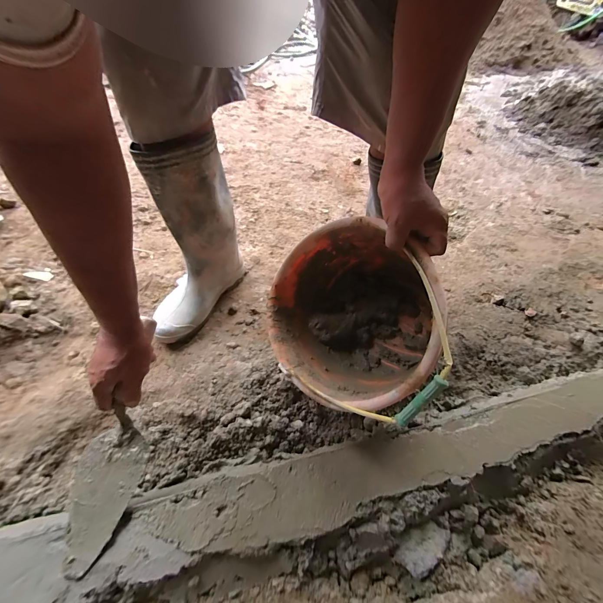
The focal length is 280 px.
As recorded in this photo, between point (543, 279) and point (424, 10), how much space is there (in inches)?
28.99

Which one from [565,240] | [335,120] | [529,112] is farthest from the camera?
[529,112]

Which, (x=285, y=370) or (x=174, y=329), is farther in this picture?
(x=174, y=329)

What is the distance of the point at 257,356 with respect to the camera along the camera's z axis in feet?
2.030

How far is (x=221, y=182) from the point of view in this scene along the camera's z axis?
54.7cm

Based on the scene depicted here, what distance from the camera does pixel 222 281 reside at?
647 mm

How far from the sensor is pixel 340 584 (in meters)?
0.395

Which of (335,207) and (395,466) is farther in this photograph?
(335,207)

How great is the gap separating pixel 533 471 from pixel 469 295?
40.0 cm

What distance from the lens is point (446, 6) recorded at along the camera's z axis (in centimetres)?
29.3

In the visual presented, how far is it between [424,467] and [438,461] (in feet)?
0.090

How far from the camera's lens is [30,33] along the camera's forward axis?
17.3 centimetres

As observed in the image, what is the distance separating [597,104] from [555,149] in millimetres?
231

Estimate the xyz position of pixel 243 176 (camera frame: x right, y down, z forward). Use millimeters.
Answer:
(-210, -450, 1014)

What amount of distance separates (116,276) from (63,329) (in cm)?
42.8

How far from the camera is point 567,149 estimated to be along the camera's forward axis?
4.147 ft

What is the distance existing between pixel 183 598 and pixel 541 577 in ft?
1.552

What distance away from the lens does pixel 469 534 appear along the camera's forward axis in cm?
43.4

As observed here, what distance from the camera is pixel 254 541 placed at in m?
0.375

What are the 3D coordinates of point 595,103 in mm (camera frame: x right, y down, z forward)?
(1291, -871, 1236)

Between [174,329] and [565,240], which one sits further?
[565,240]

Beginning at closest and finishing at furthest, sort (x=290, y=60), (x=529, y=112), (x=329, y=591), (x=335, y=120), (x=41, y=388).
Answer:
1. (x=329, y=591)
2. (x=335, y=120)
3. (x=41, y=388)
4. (x=529, y=112)
5. (x=290, y=60)

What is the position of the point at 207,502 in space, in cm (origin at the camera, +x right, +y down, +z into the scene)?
(-13.2, 28.0, 39.3)
